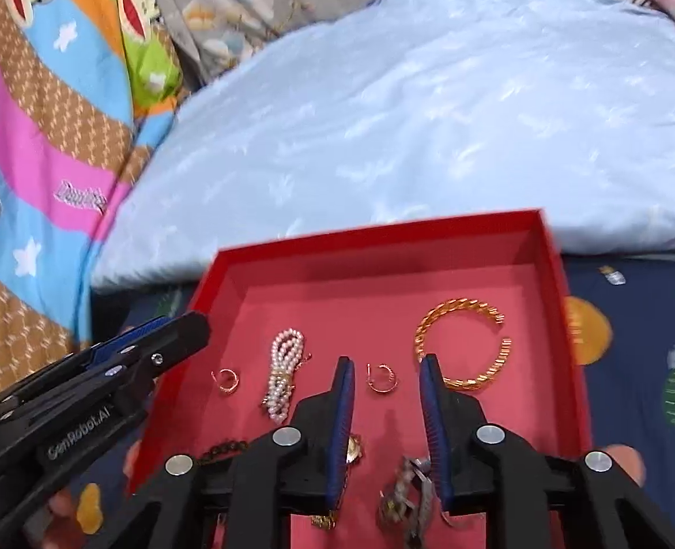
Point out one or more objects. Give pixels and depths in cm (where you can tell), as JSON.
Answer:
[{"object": "small gold hoop earring", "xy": [382, 378]}, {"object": "twisted gold cuff", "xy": [463, 343], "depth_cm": 20.2}, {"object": "gold charm", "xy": [353, 447]}, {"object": "shallow red cardboard tray", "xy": [385, 233], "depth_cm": 22.7}, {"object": "tarnished silver chain", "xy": [408, 504]}]

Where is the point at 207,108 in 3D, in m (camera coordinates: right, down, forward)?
(-0.283, -0.346, 0.661)

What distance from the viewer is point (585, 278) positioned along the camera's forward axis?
0.195 m

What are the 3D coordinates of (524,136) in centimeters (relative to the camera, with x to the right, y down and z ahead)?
(15.5, -11.9, 25.9)

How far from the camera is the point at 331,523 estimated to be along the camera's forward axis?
160 millimetres

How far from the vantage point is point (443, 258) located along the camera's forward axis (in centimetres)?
23.0

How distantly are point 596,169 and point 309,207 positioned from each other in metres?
0.231

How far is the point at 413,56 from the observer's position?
464 millimetres

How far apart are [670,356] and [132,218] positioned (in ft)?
1.898

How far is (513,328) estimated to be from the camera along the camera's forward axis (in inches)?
7.65

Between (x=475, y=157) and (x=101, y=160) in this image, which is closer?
(x=475, y=157)

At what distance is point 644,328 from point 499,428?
6.59 inches

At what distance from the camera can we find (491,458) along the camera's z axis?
0.066 metres

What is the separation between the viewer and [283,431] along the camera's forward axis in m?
0.079

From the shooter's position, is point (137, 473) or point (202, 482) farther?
point (137, 473)

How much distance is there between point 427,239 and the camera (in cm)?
22.2

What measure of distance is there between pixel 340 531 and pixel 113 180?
57.7 cm

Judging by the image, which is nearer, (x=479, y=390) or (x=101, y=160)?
(x=479, y=390)
